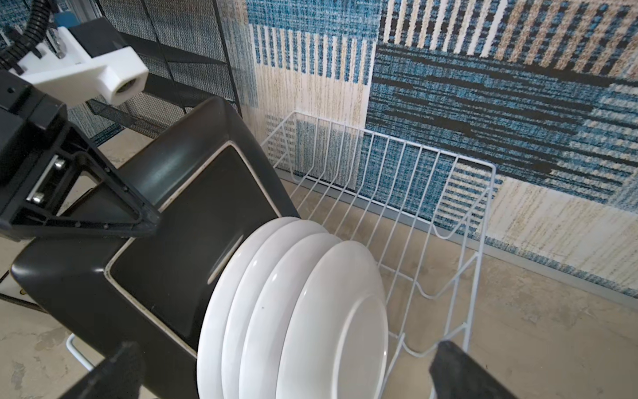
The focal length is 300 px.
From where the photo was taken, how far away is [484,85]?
394 mm

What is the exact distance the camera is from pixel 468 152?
1.494 feet

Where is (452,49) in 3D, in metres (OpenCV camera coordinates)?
(0.162, -0.174, 0.383)

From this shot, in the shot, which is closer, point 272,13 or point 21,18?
point 272,13

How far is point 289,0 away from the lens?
0.43 m

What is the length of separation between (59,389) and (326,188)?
0.47 metres

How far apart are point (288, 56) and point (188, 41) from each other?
22.1cm

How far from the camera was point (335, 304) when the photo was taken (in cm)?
25.3

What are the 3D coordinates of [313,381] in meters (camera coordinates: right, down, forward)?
(-0.005, 0.128, 0.230)

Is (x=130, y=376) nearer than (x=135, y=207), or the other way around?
(x=130, y=376)

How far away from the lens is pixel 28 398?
0.33m

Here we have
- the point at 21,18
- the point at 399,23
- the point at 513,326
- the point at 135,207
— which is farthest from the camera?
the point at 21,18

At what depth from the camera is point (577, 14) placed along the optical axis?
0.32m

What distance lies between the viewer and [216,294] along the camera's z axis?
24.0 centimetres

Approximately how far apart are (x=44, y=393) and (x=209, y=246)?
315mm

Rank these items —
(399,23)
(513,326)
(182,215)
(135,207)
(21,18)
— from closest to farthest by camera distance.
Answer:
1. (135,207)
2. (182,215)
3. (399,23)
4. (513,326)
5. (21,18)

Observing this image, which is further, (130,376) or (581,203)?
(581,203)

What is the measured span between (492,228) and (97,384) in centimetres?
55.1

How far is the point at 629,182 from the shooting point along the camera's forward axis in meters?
0.39

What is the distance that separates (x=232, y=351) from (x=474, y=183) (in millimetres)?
415

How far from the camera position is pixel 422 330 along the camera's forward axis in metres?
0.41

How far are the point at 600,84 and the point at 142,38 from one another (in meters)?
0.69

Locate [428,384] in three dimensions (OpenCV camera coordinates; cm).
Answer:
(12.4, 20.0, 36.8)
